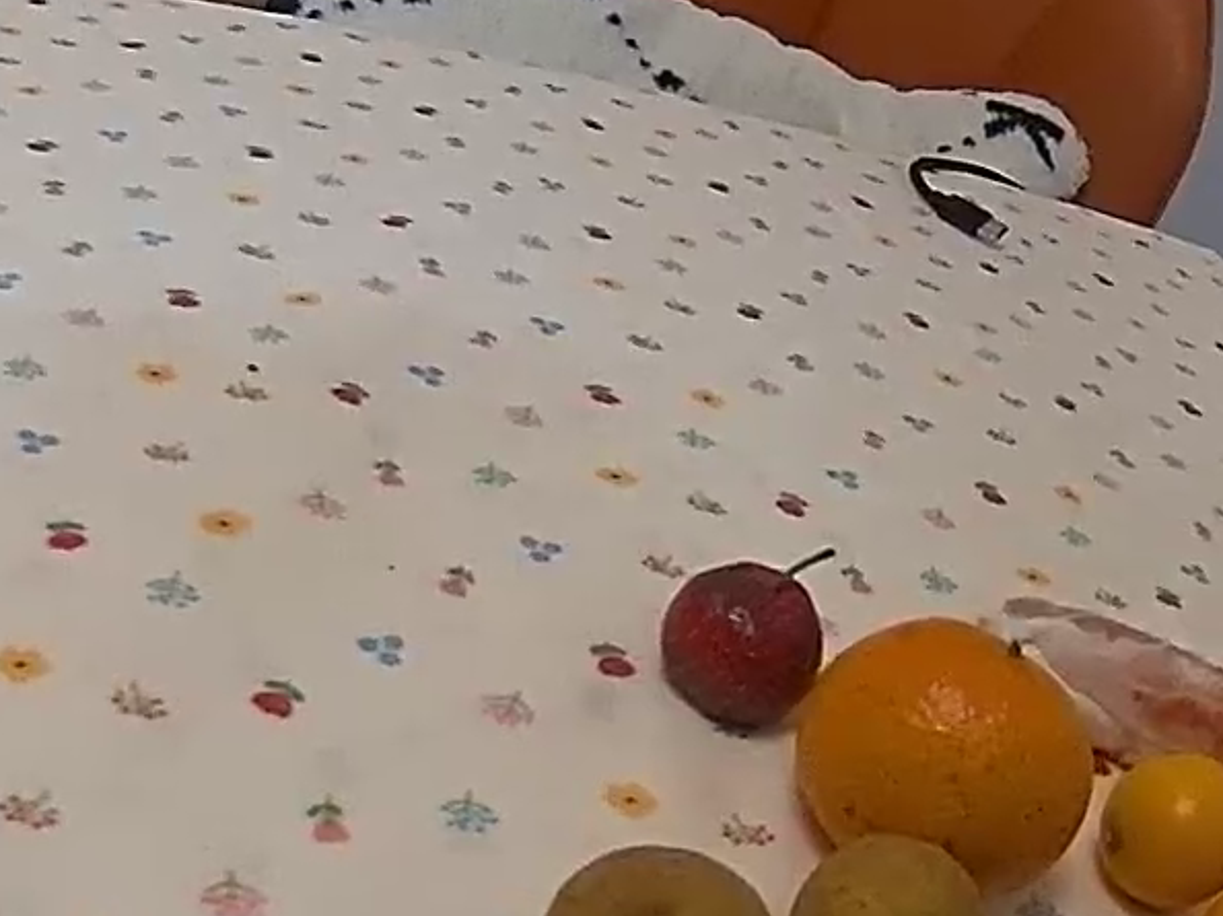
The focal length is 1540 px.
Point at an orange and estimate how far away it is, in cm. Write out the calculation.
Location: (939, 737)
Edge pixels: (803, 704), (1089, 790)
Apparent size = sqrt((1089 - 803)^2 + (790 - 704)^2) = 299 px
Physical size ≈ 4.3 cm
Distance = focal length * physical size / apparent size = 1540 * 4.3 / 299 = 22.1 cm
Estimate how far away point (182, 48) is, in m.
0.41
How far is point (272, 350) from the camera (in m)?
0.28
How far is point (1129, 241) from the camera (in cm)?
53.9
